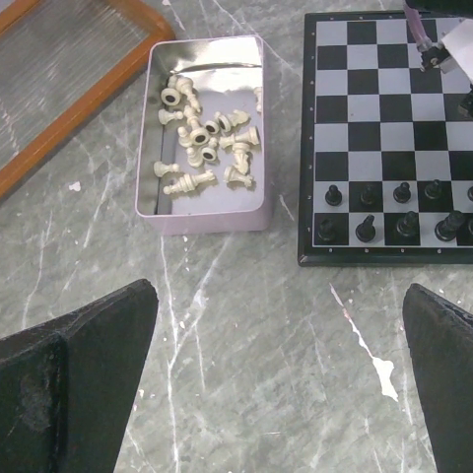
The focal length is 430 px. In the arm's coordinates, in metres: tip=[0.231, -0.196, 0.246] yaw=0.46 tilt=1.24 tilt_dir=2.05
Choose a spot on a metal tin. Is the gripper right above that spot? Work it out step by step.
Metal tin: at (199, 222)
Going straight down, the gripper lands at: (304, 351)
Error right in the image ~ -0.093 m
Error up in the image ~ 0.109 m
Image right, in the arm's axes = (cos(yaw), sin(yaw)) = (cos(0.46), sin(0.46)) = (0.896, 0.444)
Image up, in the arm's axes = (-sin(yaw), cos(yaw)) = (-0.444, 0.896)
Move = error right * image right + error up * image up = -0.093 * (0.896, 0.444) + 0.109 * (-0.444, 0.896) = (-0.132, 0.056) m
New position = tip + move = (0.231, -0.196) + (-0.132, 0.056) = (0.099, -0.140) m
Distance to move = sqrt((-0.132)**2 + 0.056**2) = 0.143 m
Lined up (within 0.02 m)? 0.143 >= 0.02, so no
